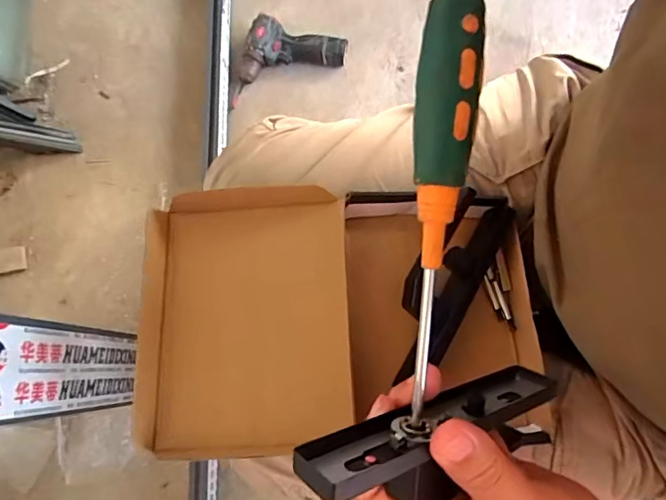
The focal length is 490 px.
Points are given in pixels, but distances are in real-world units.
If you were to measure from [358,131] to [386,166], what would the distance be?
0.157 ft

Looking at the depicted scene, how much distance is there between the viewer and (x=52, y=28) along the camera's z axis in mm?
1083

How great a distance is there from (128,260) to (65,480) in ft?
1.314

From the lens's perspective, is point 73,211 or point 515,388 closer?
point 515,388

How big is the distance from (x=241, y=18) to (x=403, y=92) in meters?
0.379

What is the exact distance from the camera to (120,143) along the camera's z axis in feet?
3.327

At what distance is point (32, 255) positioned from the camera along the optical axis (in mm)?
964

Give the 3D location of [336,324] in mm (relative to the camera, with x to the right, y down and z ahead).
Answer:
(3, 58, 385)

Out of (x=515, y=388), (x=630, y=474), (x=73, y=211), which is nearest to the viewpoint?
(x=515, y=388)

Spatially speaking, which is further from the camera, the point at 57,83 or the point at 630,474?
the point at 57,83

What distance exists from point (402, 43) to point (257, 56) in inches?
12.15

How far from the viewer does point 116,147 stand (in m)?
1.012

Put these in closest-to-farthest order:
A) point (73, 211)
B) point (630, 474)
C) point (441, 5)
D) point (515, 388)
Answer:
point (441, 5)
point (515, 388)
point (630, 474)
point (73, 211)

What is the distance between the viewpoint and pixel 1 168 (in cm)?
100.3

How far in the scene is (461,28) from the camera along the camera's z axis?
0.209 metres

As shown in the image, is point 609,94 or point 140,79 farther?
point 140,79

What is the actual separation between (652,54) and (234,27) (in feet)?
3.007

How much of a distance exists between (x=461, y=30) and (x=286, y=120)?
30.9cm

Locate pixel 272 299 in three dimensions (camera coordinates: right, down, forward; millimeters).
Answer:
(-48, 39, 390)

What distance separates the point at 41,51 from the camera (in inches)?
41.77

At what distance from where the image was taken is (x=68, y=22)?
42.86 inches

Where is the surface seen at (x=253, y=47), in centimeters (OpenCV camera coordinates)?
(-15.9, -40.8, 98.8)

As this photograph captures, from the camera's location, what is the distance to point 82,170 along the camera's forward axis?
0.994 m
